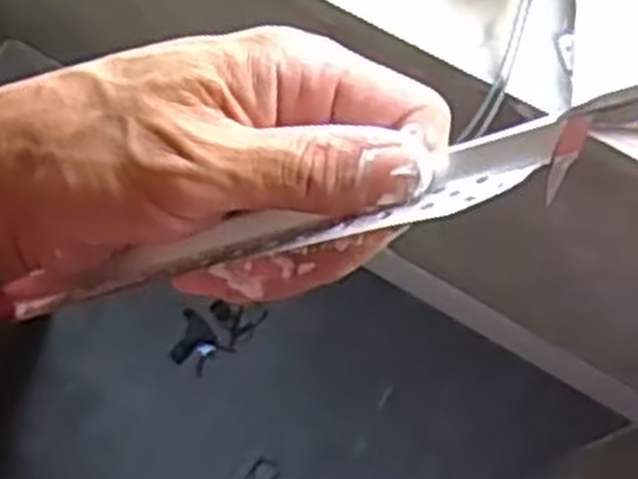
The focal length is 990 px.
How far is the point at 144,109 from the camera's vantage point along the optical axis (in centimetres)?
24.3

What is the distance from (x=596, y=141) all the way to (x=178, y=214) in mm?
362

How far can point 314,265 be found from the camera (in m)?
0.27

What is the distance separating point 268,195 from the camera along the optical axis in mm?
244

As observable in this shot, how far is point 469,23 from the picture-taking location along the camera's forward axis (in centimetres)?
56.9

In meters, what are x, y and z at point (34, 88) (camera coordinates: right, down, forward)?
(-0.073, -0.039, 0.259)

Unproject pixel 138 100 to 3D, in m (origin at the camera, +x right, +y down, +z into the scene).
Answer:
(-0.044, -0.034, 0.245)

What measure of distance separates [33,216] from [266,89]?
0.227 ft

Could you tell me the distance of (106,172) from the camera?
0.24 metres

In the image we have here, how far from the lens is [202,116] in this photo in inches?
9.76

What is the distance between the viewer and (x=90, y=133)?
248 mm

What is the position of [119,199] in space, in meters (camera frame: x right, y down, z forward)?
(-0.048, -0.010, 0.245)

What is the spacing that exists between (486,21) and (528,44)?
1.11 inches

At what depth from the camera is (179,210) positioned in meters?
0.24

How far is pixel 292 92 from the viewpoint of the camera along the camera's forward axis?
0.26 m
